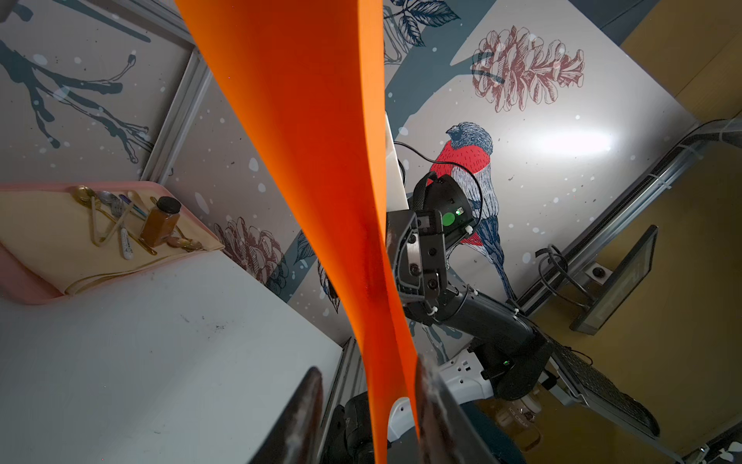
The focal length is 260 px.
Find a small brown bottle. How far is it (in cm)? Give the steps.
Pixel: (163, 216)
Edges: (150, 246), (172, 197)
Apparent size = √((172 - 150)² + (246 - 197)²) = 54 px
Physical size ≈ 11.6 cm
Depth = focal length × physical size / apparent size = 260 × 11.6 / 54 = 55.9 cm
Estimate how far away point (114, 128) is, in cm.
62.5
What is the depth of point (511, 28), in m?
0.57
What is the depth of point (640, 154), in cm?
59.1
